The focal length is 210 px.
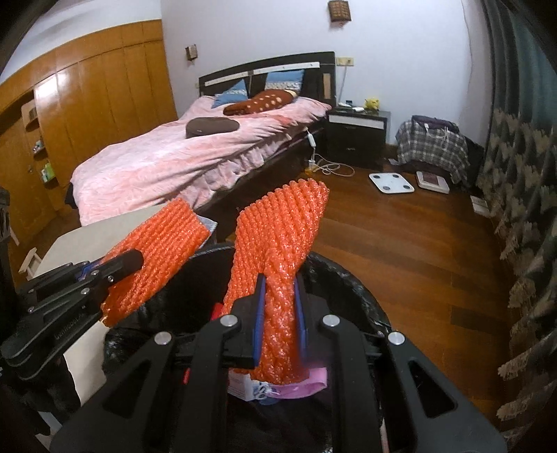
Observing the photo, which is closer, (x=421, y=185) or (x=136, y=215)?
(x=136, y=215)

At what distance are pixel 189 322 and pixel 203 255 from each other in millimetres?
121

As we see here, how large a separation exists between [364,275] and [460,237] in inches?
27.24

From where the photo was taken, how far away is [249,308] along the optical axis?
87 mm

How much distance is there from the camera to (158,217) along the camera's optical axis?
0.557ft

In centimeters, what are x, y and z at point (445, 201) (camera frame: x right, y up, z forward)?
(116.3, 18.8, 115.5)

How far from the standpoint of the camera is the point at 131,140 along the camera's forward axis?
151.0cm

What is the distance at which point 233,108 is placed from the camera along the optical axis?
4.712 feet

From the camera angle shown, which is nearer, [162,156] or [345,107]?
[162,156]

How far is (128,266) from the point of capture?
0.430 feet

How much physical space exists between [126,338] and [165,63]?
12.896ft

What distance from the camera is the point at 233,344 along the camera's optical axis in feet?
0.22

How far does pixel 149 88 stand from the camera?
233.8 cm

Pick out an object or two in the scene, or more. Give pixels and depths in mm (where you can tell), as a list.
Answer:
- wooden floor (400, 244): 938 mm
- pink sheet (306, 382)
- black-lined trash bin (352, 289): 246 mm
- white carton (244, 385): 251 mm

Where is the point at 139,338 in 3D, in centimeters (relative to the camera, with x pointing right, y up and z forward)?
(-18.2, -14.2, 20.7)

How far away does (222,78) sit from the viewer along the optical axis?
6.830 feet

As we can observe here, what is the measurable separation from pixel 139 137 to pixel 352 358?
2197 millimetres

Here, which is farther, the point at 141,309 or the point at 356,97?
the point at 356,97
